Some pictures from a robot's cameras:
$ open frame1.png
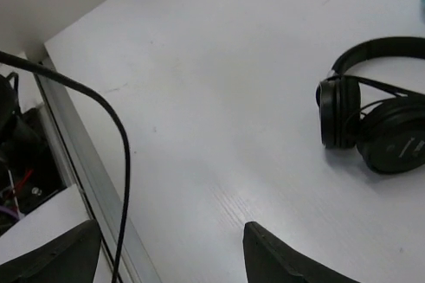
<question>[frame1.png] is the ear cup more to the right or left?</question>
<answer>Right</answer>
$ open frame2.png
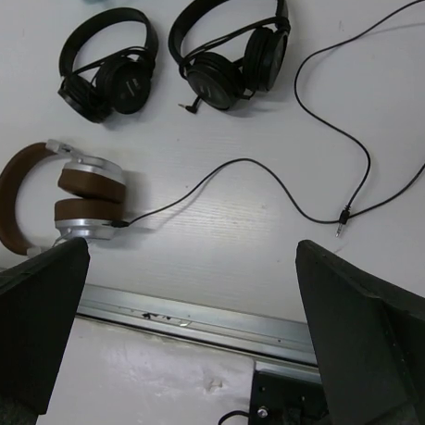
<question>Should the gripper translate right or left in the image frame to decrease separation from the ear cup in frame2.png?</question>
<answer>Left</answer>
